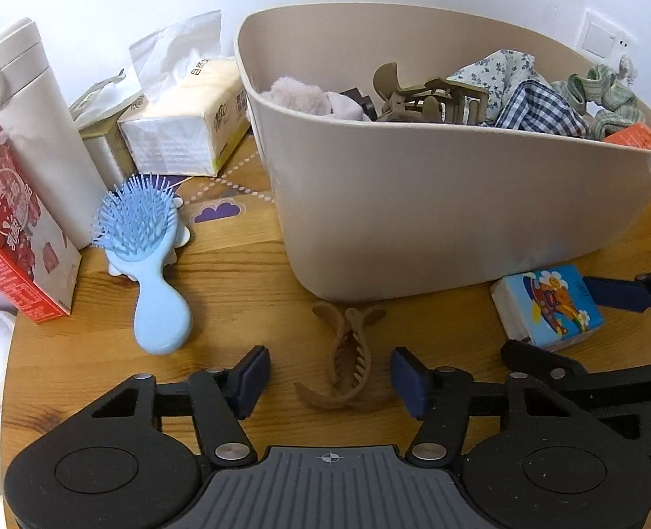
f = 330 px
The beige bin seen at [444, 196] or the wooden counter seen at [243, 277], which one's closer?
the beige bin
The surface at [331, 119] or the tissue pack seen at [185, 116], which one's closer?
the surface at [331, 119]
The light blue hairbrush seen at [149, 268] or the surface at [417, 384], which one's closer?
the surface at [417, 384]
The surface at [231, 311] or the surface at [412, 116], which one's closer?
the surface at [412, 116]
